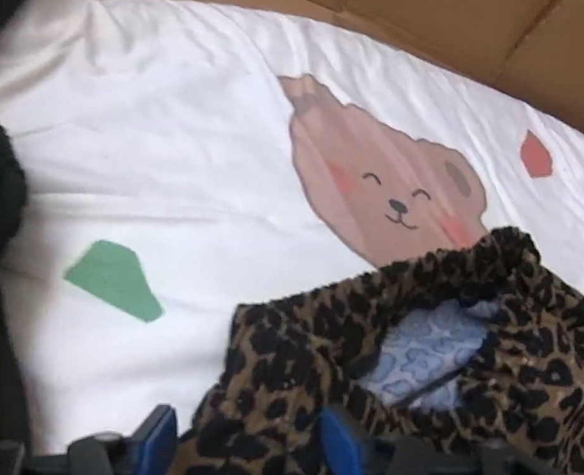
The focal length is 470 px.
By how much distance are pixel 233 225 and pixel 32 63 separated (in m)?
0.192

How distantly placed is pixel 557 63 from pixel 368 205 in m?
0.393

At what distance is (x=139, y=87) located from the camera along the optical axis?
310mm

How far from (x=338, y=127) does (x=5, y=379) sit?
291 millimetres

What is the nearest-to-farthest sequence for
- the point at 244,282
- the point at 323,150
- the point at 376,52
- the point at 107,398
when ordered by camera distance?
the point at 107,398 < the point at 244,282 < the point at 323,150 < the point at 376,52

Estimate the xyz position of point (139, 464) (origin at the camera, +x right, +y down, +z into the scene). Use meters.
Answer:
(-0.033, 0.049, 0.092)

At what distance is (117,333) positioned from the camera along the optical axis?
221 mm

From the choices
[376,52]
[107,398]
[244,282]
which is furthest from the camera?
[376,52]

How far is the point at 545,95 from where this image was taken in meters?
0.540

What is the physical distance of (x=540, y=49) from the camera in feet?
1.641

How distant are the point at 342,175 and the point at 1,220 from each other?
228 mm

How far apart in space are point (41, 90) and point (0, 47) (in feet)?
0.190

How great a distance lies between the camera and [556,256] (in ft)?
1.330

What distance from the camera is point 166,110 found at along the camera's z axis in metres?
0.307

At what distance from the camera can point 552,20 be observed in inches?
18.08

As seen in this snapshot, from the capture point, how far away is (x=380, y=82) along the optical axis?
0.431 meters

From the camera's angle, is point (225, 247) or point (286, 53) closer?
point (225, 247)

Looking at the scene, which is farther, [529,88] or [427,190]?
[529,88]

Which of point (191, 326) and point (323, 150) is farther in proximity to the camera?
point (323, 150)

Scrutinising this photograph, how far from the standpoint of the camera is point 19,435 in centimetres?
16.4

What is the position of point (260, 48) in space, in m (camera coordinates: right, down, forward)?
(-0.024, -0.163, 0.385)

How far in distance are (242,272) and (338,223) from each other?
0.079 meters

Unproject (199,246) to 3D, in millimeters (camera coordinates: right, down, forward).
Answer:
(-52, 5, 263)
